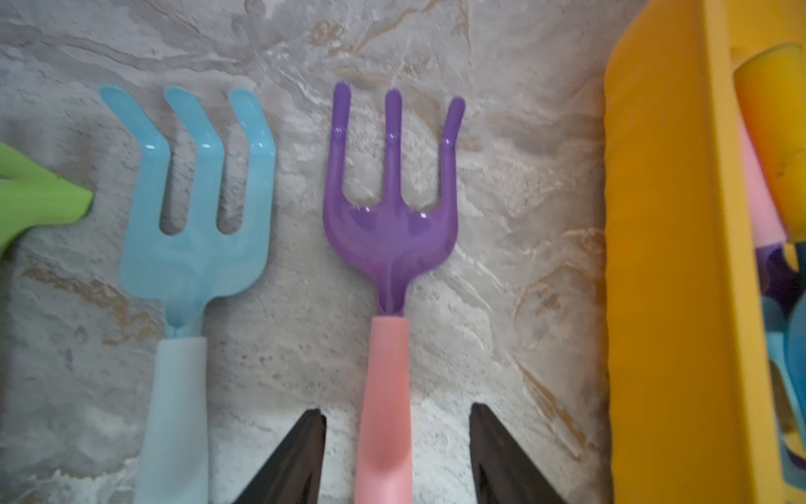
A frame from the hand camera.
Input: If the light-blue hand rake near (194,266) were pushed sideways toward the image's middle, would it go right or left?
Output: right
Input: To slide the purple fork near (396,242) toward the light-blue hand rake near (194,266), which way should I push it, right or left, from the camera's view?
Output: left
